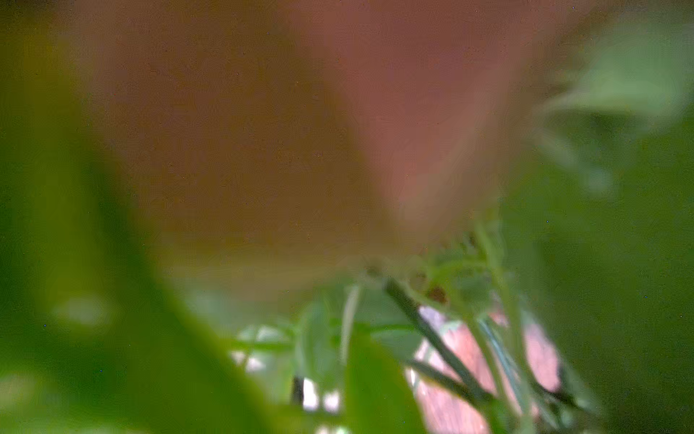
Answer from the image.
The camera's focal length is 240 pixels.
lens-to-point at column 285, row 367 distance (mm) ... 77
depth reading for the point at column 424, row 370 (mm) ... 107
the point at column 432, row 373 depth estimate (mm) ... 108
more remote of the point at column 385, row 364 and the point at column 418, row 370 ... point at column 418, row 370
est. distance the point at column 424, row 370 to the point at column 285, row 367 (mm) ... 66
